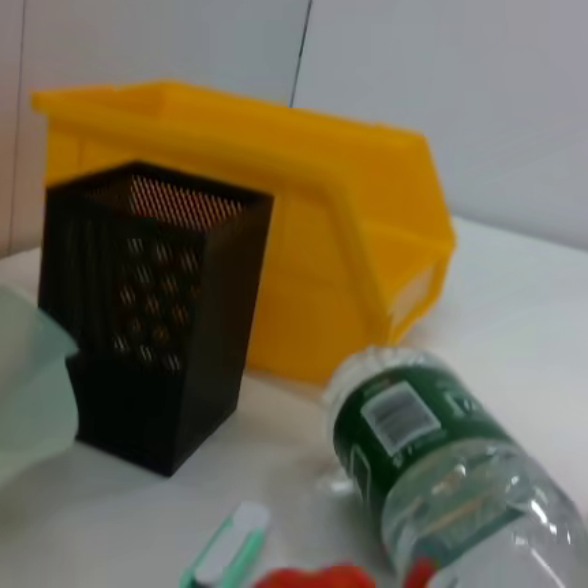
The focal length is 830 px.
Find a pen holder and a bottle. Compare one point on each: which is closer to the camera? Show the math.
Pen holder: at (153, 317), depth ≈ 32.2 cm
Bottle: at (446, 480), depth ≈ 27.2 cm
Depths: 27.2 < 32.2
Closer: bottle
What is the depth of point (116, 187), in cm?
37.6
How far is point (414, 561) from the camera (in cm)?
26.8
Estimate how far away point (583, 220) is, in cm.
76.5
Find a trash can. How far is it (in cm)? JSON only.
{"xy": [310, 247], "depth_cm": 39.9}
